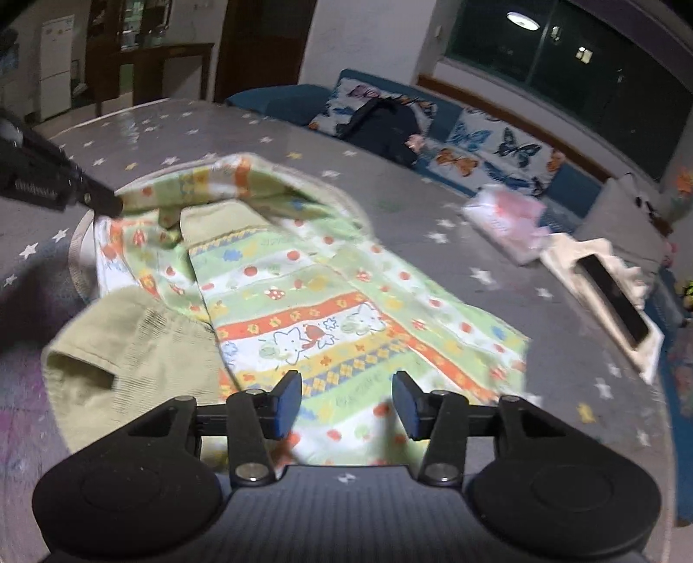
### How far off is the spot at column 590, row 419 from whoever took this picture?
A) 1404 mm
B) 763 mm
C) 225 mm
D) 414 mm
C

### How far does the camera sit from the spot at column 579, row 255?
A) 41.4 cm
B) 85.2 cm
A

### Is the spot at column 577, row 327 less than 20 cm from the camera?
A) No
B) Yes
A

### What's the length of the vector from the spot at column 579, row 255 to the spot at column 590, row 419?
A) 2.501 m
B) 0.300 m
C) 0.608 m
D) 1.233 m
B

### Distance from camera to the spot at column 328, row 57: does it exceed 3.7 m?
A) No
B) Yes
A

